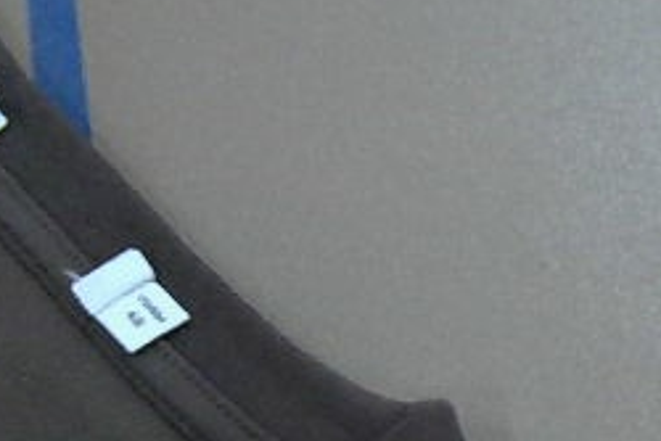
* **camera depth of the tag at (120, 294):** 21.2 cm
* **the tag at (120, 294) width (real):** 1.1 cm
